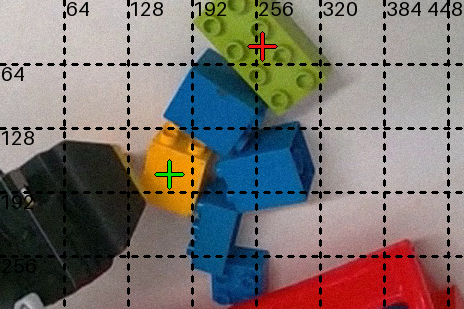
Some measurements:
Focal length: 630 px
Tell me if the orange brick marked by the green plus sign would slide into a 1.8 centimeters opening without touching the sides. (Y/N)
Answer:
N
